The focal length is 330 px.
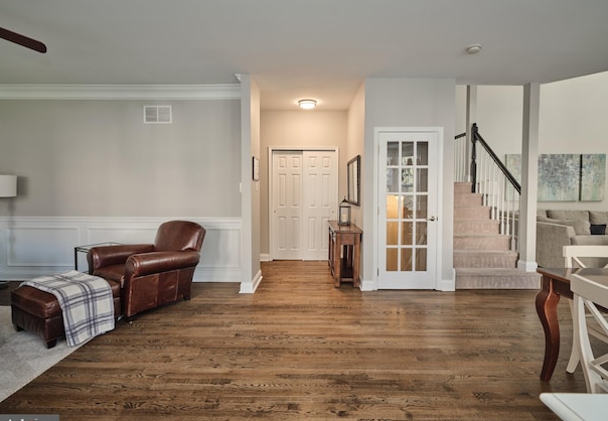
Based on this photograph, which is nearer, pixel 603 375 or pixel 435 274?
pixel 603 375

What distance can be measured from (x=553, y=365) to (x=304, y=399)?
163cm

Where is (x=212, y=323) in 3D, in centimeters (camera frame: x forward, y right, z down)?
(310, -87, 108)

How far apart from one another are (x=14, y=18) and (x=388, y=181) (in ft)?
12.9

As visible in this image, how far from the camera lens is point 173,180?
15.3 ft

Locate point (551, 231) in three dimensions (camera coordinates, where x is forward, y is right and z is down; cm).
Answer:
(451, 346, 29)

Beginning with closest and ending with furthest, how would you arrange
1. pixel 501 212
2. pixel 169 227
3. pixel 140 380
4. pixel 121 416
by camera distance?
pixel 121 416 → pixel 140 380 → pixel 169 227 → pixel 501 212

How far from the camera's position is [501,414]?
5.86 ft

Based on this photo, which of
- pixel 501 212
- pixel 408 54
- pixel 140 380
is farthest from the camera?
pixel 501 212

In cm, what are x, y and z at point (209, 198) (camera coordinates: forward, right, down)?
(466, -133, -16)

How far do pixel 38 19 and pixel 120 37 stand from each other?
0.59 m

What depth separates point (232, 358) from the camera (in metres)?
2.44

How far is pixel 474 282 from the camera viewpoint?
13.9 feet

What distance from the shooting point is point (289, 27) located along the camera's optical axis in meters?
2.85

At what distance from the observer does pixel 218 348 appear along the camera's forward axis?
2.59m

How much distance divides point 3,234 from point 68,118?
6.12 feet

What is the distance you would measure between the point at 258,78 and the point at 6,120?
3.61 meters

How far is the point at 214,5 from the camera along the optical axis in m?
2.54

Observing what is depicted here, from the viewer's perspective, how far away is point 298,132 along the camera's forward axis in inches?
233

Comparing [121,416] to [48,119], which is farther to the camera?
[48,119]

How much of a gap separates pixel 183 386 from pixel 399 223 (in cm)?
306

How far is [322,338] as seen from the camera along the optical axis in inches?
109

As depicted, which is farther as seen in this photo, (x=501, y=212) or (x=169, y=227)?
(x=501, y=212)
